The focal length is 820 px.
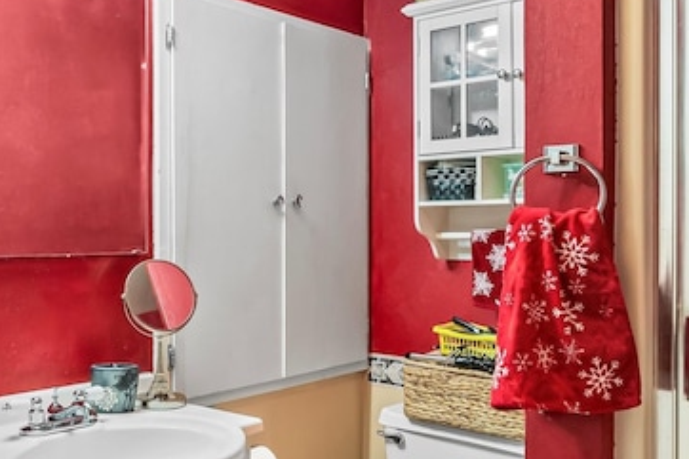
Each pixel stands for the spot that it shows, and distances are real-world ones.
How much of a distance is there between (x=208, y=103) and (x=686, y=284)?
1295 mm

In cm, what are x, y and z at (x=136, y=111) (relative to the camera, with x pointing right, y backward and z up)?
(-51, -198, 29)

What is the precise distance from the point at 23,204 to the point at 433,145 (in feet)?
3.86

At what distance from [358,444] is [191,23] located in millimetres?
1439

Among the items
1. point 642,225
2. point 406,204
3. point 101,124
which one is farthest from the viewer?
point 406,204

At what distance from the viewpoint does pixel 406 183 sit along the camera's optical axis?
2.64 metres

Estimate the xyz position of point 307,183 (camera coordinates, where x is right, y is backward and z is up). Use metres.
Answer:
(-0.11, -2.46, 0.14)

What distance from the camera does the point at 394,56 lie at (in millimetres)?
2662

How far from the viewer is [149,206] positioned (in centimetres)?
201

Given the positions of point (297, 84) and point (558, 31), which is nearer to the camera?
point (558, 31)

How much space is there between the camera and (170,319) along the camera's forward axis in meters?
1.98

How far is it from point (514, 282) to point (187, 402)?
1.04 m

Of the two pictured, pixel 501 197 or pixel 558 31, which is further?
pixel 501 197

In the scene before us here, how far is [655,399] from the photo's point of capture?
1.31m

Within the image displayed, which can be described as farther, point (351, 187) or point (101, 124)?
point (351, 187)

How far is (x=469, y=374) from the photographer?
85.9 inches

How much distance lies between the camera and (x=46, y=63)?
1784 mm

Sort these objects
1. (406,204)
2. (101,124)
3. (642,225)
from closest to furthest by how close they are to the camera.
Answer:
(642,225), (101,124), (406,204)

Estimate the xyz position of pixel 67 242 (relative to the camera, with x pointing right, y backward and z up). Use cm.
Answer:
(-63, -181, -3)

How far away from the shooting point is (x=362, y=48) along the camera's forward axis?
2684mm

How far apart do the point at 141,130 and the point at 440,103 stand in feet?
2.90

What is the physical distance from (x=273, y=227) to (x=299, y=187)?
0.16 meters

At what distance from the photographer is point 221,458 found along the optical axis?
4.77 feet
